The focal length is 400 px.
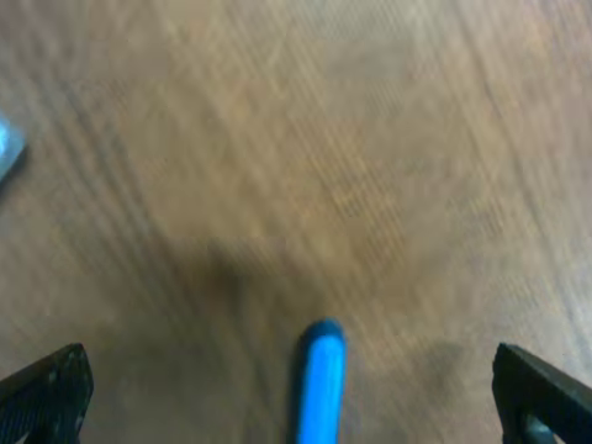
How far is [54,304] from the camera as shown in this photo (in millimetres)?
116

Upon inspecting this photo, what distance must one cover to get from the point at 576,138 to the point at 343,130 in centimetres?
5.5

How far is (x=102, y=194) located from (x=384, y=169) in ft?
0.24

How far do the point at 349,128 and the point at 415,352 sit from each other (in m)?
0.07

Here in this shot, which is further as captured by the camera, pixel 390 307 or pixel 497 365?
pixel 390 307

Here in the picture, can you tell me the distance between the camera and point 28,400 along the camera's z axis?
7.5 cm

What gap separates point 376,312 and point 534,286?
1.68 inches

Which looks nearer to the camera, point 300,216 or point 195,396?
point 300,216

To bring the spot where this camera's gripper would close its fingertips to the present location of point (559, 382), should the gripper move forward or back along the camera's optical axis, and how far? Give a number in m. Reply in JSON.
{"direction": "back", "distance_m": 0.021}

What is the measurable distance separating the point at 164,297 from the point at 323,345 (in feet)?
0.15

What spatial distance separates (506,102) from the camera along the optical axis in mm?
93

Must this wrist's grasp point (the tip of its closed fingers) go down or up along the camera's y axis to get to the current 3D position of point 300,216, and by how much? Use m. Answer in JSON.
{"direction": "up", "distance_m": 0.036}

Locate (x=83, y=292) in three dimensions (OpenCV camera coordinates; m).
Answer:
(-0.062, 0.021, 0.115)

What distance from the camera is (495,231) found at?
0.10 meters

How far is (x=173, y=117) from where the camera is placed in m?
0.10

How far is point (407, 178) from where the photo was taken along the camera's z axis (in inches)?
3.95

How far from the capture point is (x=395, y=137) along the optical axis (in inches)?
3.81

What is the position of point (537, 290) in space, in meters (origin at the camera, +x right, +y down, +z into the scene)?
(0.065, 0.019, 0.110)

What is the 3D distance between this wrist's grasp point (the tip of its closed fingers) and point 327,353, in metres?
0.02

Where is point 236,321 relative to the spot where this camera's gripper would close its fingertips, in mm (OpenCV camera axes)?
(-14, -6, 22)

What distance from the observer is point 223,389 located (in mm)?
126

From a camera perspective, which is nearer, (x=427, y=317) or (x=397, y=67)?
(x=397, y=67)

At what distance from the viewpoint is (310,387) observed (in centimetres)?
11.5

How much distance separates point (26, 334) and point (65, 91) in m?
0.08

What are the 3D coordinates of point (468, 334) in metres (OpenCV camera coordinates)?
(0.049, 0.032, 0.116)
